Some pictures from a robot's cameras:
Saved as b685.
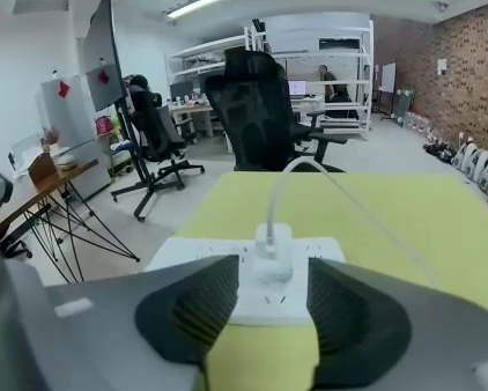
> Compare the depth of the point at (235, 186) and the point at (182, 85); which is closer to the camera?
the point at (235, 186)
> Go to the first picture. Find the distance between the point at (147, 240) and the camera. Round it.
1.3 m
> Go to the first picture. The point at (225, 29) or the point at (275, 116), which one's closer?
the point at (275, 116)
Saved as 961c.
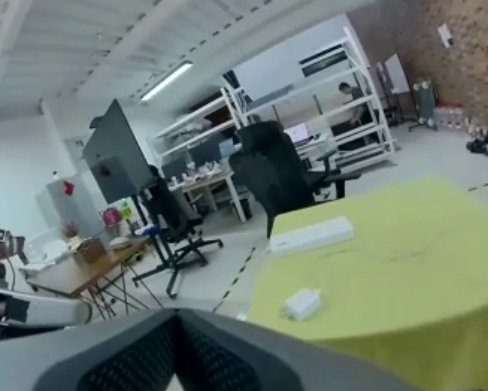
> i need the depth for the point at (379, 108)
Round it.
2.9 m
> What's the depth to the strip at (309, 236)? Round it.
0.6 m
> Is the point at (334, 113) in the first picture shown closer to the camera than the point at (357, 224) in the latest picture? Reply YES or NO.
NO
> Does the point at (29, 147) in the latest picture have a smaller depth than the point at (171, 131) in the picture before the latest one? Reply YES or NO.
NO
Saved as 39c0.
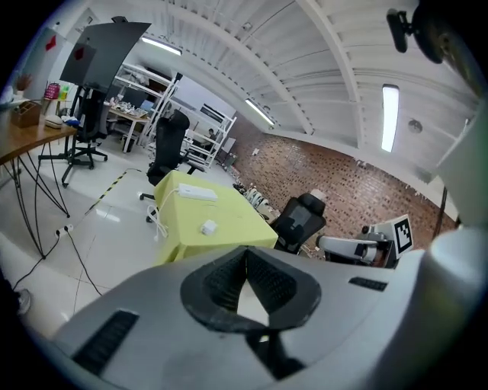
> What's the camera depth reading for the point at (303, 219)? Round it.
1.2 m
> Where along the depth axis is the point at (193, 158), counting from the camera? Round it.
3.6 m
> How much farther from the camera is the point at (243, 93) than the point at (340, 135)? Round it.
0.7 m
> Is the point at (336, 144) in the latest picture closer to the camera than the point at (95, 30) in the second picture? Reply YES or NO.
NO
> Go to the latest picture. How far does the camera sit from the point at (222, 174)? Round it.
4.4 m
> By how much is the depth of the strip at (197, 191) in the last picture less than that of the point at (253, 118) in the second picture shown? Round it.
3.6 m
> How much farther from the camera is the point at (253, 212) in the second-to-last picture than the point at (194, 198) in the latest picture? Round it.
2.8 m
